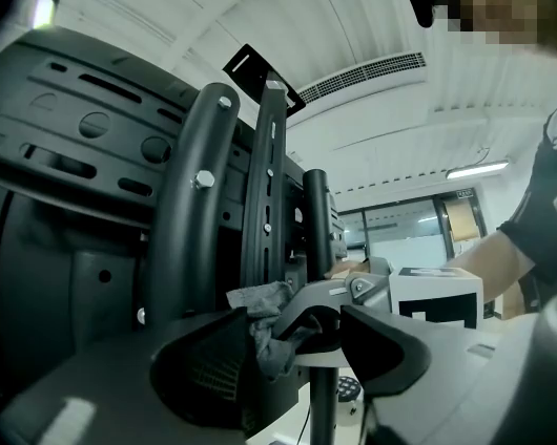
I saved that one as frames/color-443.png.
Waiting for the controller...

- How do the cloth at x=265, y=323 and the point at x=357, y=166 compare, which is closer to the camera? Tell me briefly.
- The cloth at x=265, y=323 is the nearer one.
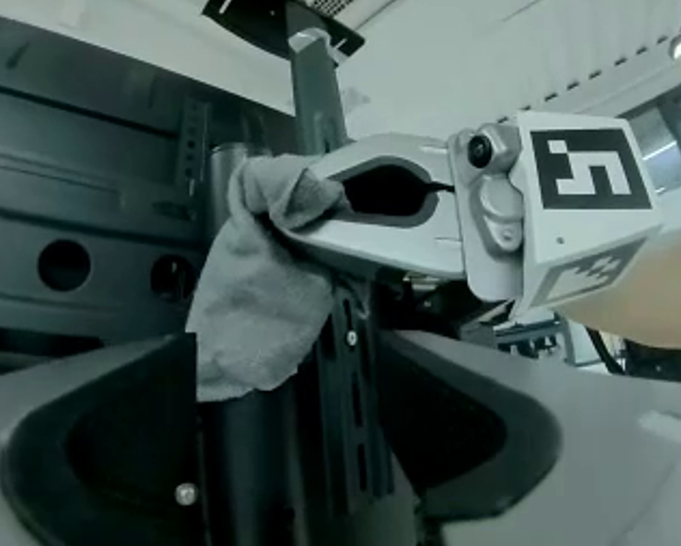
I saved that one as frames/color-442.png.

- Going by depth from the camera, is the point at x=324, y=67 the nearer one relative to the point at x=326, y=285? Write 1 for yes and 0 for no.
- 0
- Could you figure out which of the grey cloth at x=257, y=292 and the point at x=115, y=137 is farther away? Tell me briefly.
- I think the point at x=115, y=137.
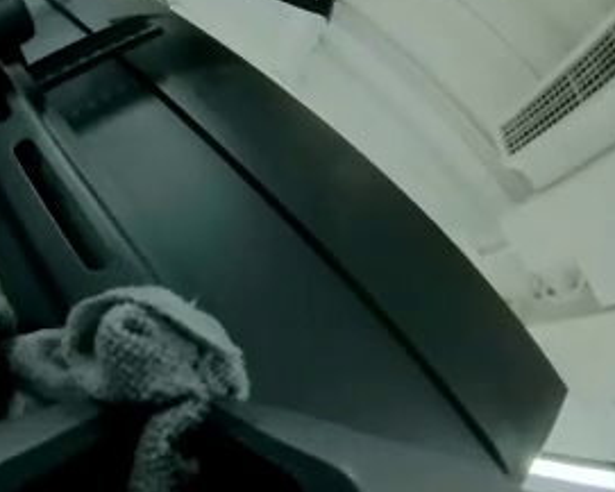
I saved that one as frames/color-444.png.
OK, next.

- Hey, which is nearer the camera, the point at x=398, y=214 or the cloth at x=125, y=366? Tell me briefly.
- The cloth at x=125, y=366 is closest.
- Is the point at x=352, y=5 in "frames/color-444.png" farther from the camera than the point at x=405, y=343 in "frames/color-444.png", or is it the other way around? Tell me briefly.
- The farther one is the point at x=352, y=5 in "frames/color-444.png".
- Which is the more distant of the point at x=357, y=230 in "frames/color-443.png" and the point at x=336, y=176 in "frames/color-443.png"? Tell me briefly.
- The point at x=357, y=230 in "frames/color-443.png" is more distant.
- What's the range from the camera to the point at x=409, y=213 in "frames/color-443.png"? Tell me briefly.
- 9 ft, roughly.
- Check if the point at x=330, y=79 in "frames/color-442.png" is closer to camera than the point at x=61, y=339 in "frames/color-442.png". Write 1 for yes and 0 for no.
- 0
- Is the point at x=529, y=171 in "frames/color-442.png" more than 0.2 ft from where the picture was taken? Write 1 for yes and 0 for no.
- 1
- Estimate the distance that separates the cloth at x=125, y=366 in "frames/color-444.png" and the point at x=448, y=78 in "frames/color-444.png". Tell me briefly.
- My estimate is 5 ft.
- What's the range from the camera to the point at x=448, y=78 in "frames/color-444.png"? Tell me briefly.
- 5 ft, roughly.
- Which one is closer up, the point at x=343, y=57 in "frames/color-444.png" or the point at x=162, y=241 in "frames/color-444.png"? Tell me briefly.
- The point at x=162, y=241 in "frames/color-444.png" is in front.
